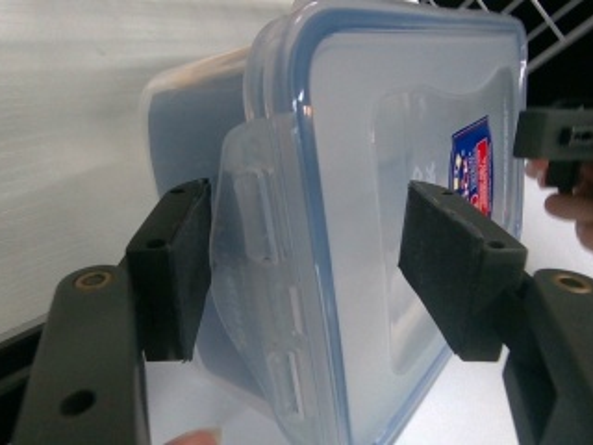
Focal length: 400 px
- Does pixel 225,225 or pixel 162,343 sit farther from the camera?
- Pixel 225,225.
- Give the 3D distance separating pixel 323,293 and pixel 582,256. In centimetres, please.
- Around 54.3 cm.
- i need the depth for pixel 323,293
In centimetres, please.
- Around 9.6 cm.
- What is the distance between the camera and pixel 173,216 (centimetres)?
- Around 8.7 cm.
